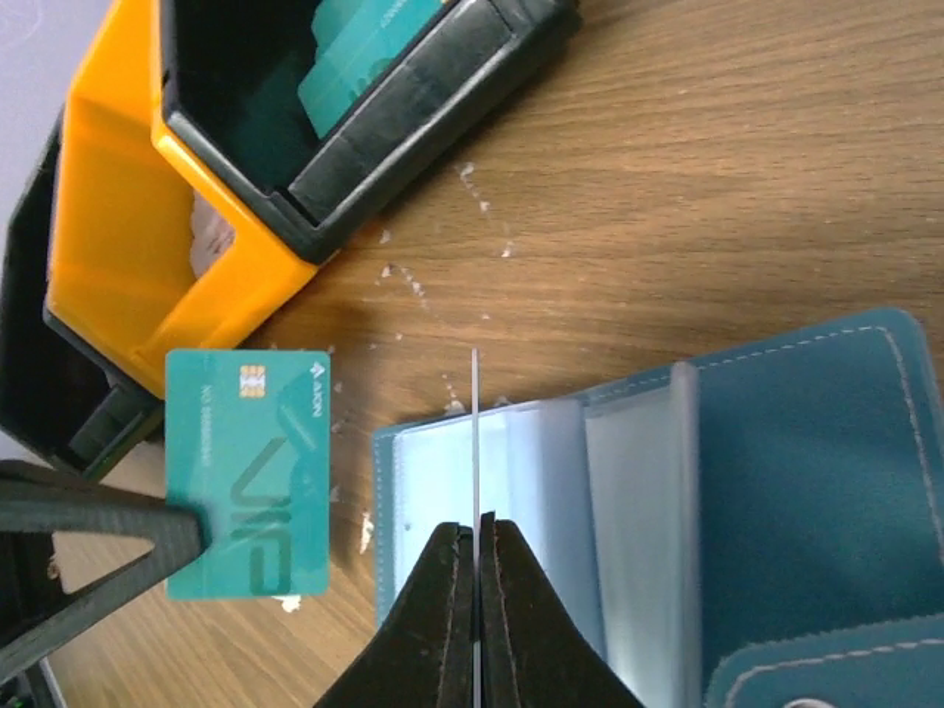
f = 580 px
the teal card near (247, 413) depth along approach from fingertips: 4 inches
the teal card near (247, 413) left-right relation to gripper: left
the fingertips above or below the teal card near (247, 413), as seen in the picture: below
